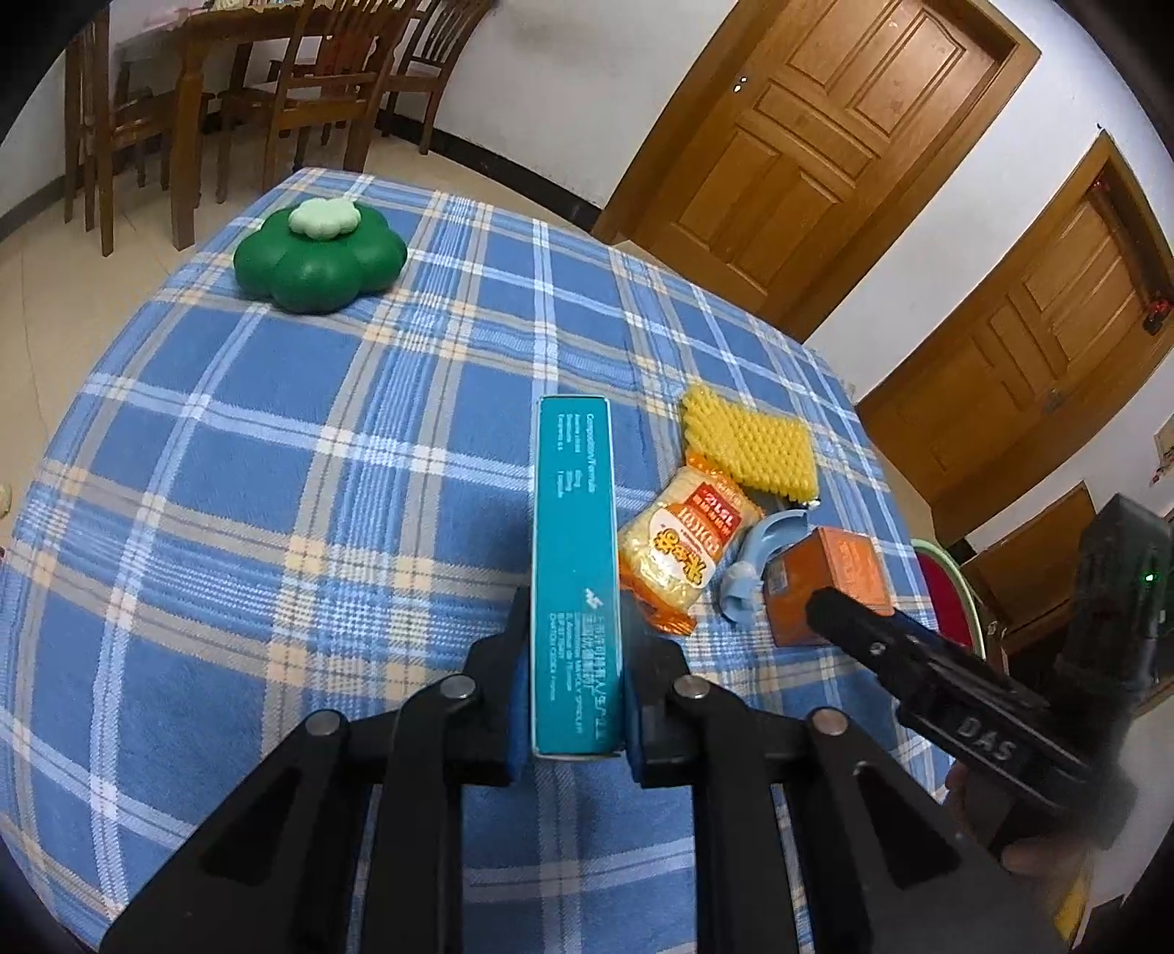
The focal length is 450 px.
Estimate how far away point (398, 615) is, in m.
0.133
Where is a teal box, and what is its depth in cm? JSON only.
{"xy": [577, 717], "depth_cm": 8.3}
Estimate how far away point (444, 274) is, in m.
0.239
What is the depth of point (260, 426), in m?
0.142
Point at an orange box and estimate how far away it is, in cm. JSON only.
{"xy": [829, 558], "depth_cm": 17.5}
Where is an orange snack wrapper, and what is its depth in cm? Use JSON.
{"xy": [674, 548], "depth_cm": 16.8}
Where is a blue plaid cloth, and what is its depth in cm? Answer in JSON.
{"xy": [275, 518], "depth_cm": 12.9}
